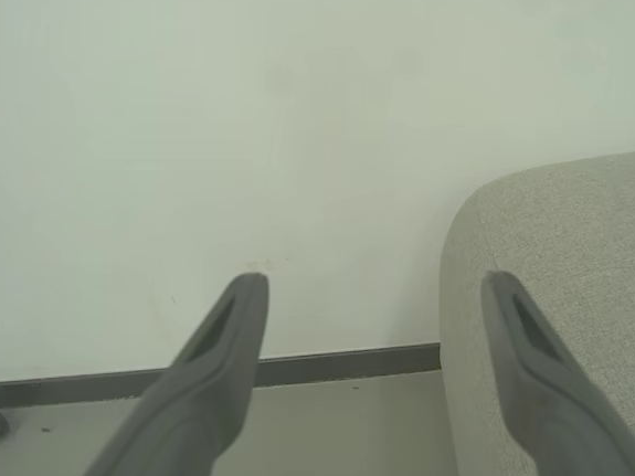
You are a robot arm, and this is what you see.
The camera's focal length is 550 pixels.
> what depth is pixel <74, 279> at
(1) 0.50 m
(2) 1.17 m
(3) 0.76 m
(3) 0.76 m
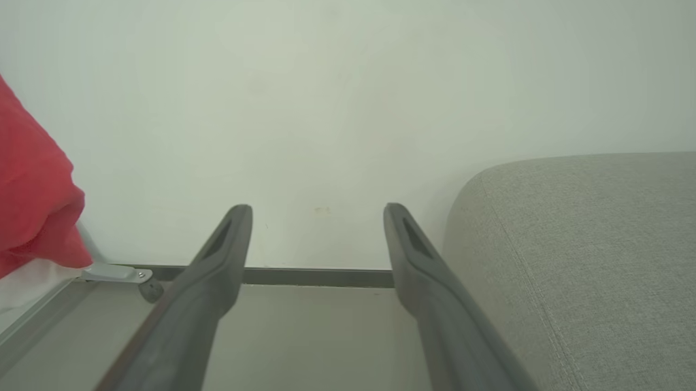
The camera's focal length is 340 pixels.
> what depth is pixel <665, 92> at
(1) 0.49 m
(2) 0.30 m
(1) 0.49 m
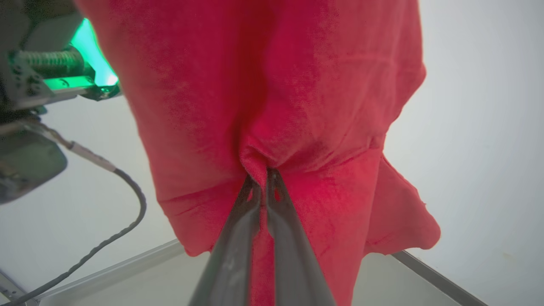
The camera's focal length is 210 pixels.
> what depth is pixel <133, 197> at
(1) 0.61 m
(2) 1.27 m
(1) 0.61 m
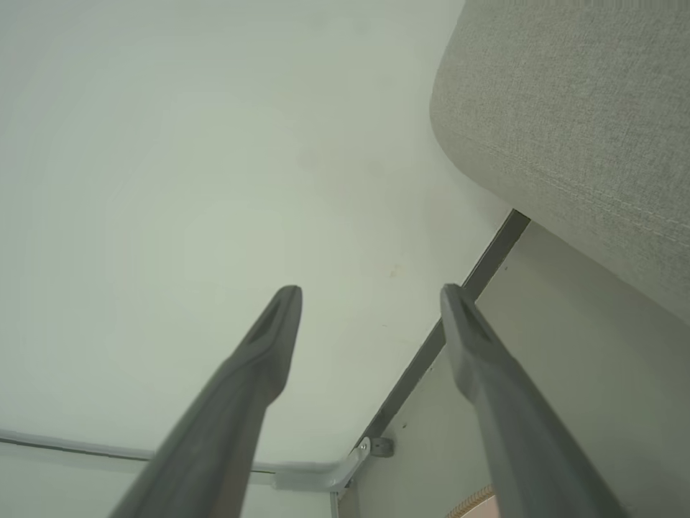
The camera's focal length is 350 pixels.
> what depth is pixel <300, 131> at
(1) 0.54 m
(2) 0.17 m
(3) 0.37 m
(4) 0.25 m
(1) 0.54 m
